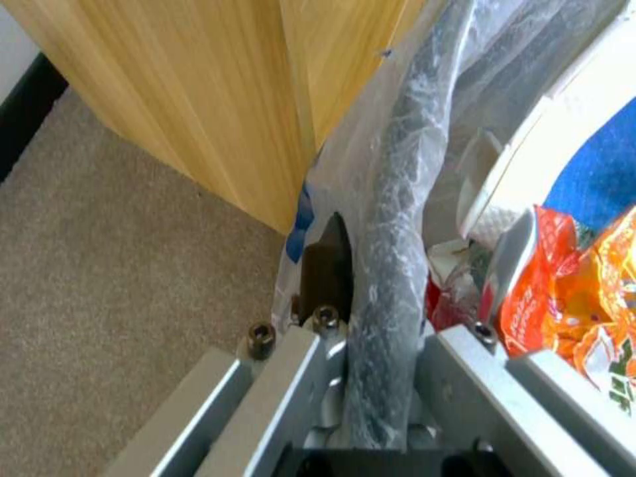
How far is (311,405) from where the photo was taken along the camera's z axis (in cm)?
9.0

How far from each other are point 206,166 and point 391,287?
350mm

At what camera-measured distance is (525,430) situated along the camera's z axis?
0.063 meters

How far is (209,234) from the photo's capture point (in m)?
0.445

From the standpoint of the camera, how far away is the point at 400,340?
0.091 m

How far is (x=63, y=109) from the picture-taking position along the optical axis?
0.522 metres

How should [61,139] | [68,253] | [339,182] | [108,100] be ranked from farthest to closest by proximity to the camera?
[61,139]
[68,253]
[108,100]
[339,182]

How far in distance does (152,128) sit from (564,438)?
17.31 inches

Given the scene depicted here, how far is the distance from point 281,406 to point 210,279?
37.8cm

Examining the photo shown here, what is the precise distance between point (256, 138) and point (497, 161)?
0.636 feet

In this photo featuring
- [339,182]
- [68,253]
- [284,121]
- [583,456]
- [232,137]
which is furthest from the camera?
[68,253]

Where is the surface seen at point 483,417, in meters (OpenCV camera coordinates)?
(0.037, 0.030, 0.073)

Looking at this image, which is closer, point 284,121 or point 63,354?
point 284,121

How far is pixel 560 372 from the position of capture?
0.074 meters

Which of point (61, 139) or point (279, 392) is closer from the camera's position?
point (279, 392)

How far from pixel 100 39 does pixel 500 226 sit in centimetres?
34.0

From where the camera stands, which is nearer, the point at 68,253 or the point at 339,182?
the point at 339,182

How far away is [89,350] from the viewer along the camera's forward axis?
41.0 cm

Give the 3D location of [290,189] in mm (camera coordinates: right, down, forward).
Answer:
(-27, -38, 315)

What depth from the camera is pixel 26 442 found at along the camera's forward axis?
383mm

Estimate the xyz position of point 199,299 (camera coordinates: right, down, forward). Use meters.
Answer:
(-0.155, 0.056, 0.420)

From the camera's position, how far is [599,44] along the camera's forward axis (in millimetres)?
116

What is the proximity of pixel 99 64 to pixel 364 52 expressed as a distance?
0.295 metres
